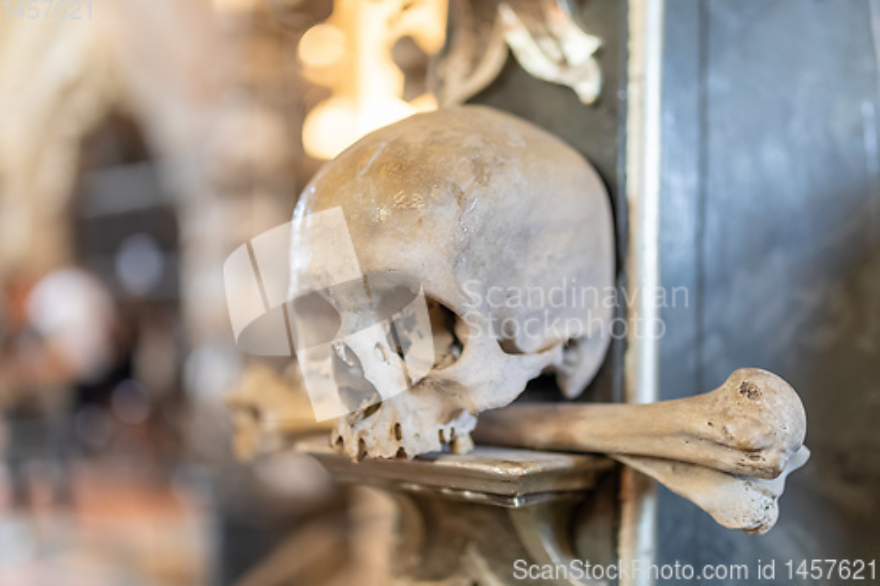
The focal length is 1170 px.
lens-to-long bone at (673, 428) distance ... 0.590m
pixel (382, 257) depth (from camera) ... 0.598m
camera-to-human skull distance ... 0.606m
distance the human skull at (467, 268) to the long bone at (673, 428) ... 0.132m
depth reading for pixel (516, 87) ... 0.755m
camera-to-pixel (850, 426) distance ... 0.696m
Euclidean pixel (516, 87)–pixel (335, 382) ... 0.244m
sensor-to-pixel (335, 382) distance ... 0.629m
